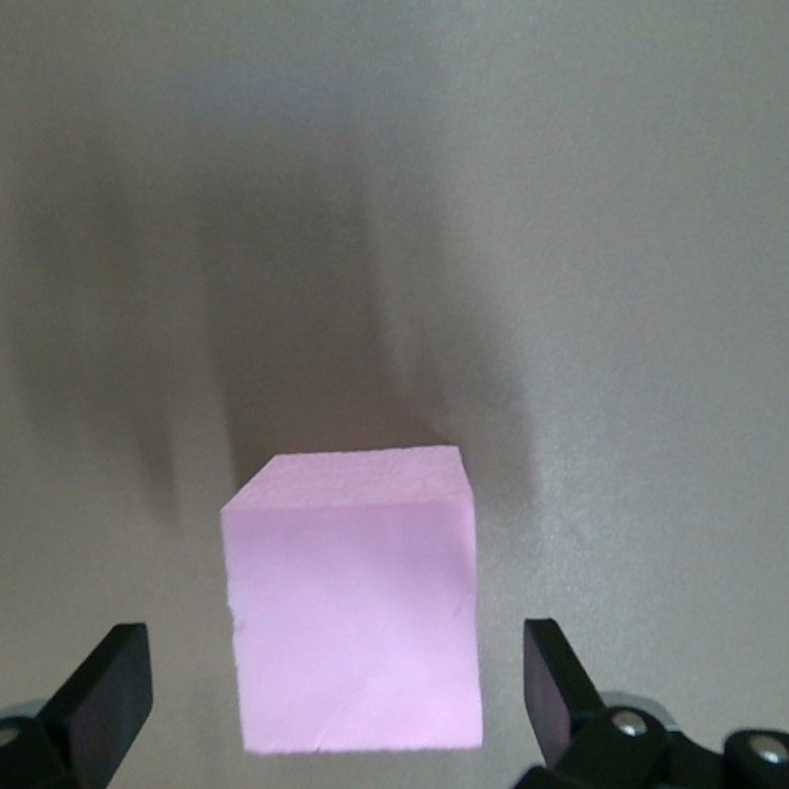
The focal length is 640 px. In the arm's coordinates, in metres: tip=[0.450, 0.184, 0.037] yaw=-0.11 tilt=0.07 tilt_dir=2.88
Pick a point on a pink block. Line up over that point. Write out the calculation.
Pink block: pixel (349, 546)
Where the gripper would land: (338, 628)
Error right in the picture ~ 0.005 m
Error up in the picture ~ 0.028 m
Picture right, in the arm's axes = (cos(yaw), sin(yaw)) = (cos(-0.11), sin(-0.11)) = (0.994, -0.110)
Picture up, in the arm's axes = (-sin(yaw), cos(yaw)) = (0.110, 0.994)
Move = error right * picture right + error up * picture up = 0.005 * (0.994, -0.110) + 0.028 * (0.110, 0.994) = (0.008, 0.027) m
Goal = tip + move = (0.450, 0.184) + (0.008, 0.027) = (0.458, 0.211) m
Distance to move = sqrt(0.008**2 + 0.027**2) = 0.028 m
Lined up to begin with (within 0.02 m)? 0.028 >= 0.02, so no
